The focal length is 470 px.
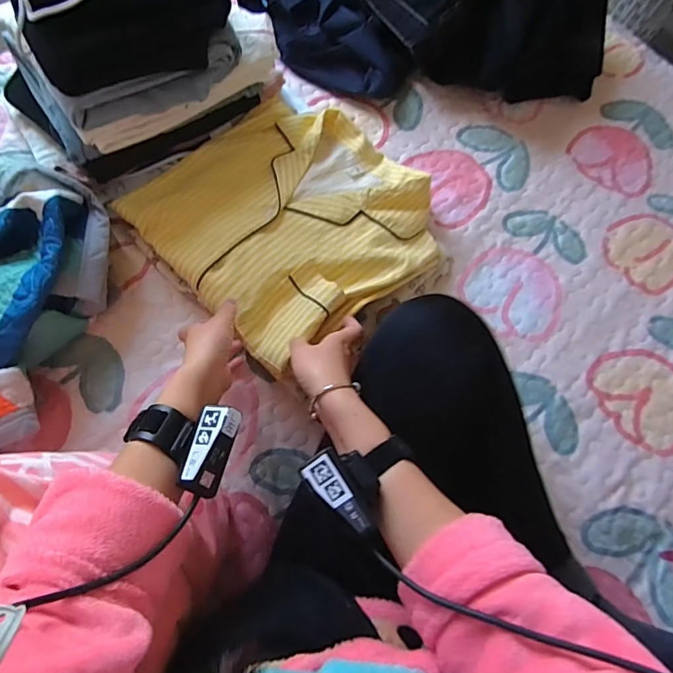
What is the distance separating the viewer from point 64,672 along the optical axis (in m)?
0.217

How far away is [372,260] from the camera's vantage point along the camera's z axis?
598 mm

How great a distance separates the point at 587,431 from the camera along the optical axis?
63.7cm

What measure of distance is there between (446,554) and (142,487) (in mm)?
219

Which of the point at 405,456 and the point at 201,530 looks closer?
the point at 405,456

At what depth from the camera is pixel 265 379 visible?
581mm

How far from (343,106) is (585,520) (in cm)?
67.6

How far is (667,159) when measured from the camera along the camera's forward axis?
2.664ft

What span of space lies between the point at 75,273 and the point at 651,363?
0.756 meters

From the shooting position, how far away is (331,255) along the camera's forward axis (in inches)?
22.94

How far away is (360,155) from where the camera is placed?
26.69 inches

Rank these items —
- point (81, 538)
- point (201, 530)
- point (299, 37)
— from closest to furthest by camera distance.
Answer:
point (81, 538) → point (201, 530) → point (299, 37)

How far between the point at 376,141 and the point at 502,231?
241mm

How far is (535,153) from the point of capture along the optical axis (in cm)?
77.9

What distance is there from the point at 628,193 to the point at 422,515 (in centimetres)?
66.8

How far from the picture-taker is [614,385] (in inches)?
26.17

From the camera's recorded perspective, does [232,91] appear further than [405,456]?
Yes

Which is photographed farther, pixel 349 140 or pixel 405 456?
pixel 349 140

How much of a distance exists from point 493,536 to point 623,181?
0.676 m

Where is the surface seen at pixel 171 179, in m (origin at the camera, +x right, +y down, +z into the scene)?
(-0.223, -0.210, 0.590)

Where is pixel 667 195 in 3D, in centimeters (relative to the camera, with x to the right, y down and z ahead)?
(51.4, -22.5, 78.8)

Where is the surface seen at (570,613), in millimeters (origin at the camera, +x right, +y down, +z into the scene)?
(140, 170, 310)

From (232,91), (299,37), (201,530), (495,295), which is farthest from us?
(299,37)
